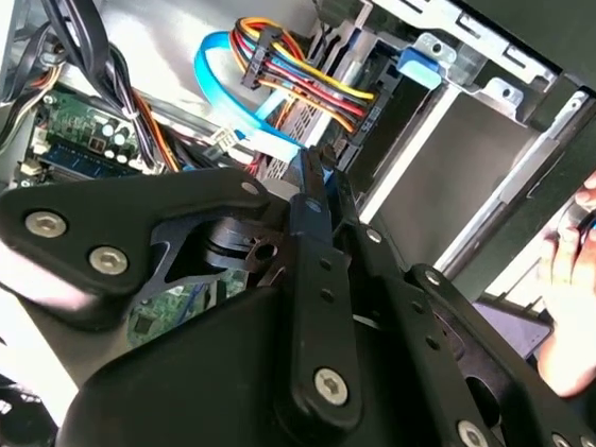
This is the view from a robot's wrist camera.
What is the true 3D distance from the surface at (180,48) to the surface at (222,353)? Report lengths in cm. 27.3 centimetres
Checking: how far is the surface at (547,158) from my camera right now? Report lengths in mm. Estimated at 172 millimetres.
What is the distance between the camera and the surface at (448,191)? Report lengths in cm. Looks like 24.4 centimetres.
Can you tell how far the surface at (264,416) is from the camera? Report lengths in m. Roughly 0.064 metres from the viewpoint.
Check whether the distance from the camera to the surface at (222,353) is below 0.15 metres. Yes
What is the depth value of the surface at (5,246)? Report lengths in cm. 6.2 centimetres from the camera.
